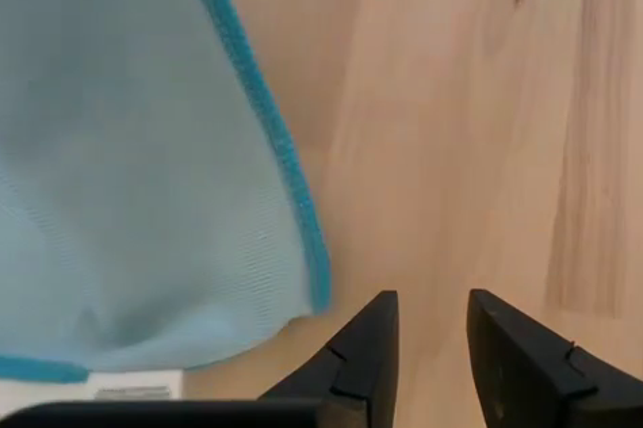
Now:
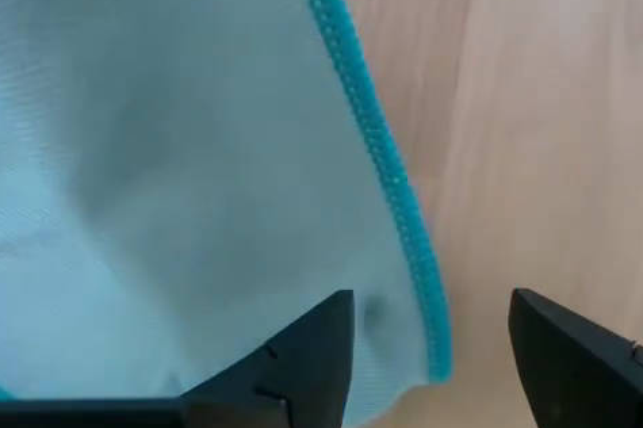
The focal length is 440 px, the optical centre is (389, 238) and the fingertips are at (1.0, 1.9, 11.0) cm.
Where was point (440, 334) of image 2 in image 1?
[324, 280]
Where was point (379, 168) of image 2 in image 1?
[275, 150]
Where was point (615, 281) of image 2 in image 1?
[467, 244]
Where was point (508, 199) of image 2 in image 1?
[384, 175]
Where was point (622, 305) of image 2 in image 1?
[472, 264]
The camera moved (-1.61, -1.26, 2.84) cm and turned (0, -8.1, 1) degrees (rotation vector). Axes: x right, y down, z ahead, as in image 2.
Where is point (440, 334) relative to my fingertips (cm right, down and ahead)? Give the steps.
Same point in image 1: (324, 280)
Lens distortion: small
Without the rotation = (324, 280) rotated by (0, 8.1, -1) degrees = (387, 280)
Shift in y = 280 - 334 = -54 px
Pixels from centre = 280 - 238 = 42 px
Depth = (focal length × move down - pixels from centre × move ahead) / shift = (440 × (-1.26) - 42 × 2.84) / (-54) = (-554.4 - 119.28) / (-54) = -673.68 / (-54) = 12.5 cm
Right of the camera = (x - centre x) × depth / focal length = (440 - 389) × 12.5 / 440 = 1.4 cm
Down from the camera = (y - centre y) × depth / focal length = (334 - 238) × 12.5 / 440 = 2.7 cm
From the fingertips = (right, down, depth) - fingertips = (1.4, 2.7, 12.5) - (1.0, 1.9, 11.0) = (0.4, 0.8, 1.5) cm
Would closing now pinch that exact spot? maybe
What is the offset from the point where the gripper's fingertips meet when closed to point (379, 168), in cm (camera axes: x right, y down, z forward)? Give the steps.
Same point in image 1: (275, 150)
Lens distortion: small
Without the rotation = (275, 150) rotated by (0, 8.1, -1) degrees = (338, 154)
Shift in x = 338 - 379 = -41 px
Pixels from centre = 338 - 389 = -51 px
Depth = (focal length × move right - pixels from centre × move ahead) / shift = (440 × (-1.61) - (-51) × 2.84) / (-41) = (-708.4 - (-144.84)) / (-41) = -563.56 / (-41) = 13.7 cm
Right of the camera = (x - centre x) × depth / focal length = (379 - 389) × 13.7 / 440 = -0.3 cm
Down from the camera = (y - centre y) × depth / focal length = (168 - 238) × 13.7 / 440 = -2.2 cm
From the fingertips = (right, down, depth) - fingertips = (-0.3, -2.2, 13.7) - (1.0, 1.9, 11.0) = (-1.3, -4.1, 2.7) cm
Would closing now pinch that exact spot? no
